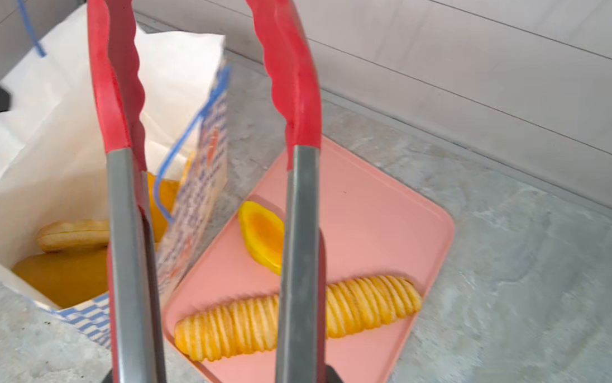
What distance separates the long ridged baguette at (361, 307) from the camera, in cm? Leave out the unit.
51
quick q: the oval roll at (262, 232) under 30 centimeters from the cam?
No.
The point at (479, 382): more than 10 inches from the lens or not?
Yes.
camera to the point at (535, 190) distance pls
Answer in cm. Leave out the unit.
67
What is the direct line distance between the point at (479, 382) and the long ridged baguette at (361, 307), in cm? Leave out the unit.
16
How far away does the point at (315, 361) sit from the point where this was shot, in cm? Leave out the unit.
8
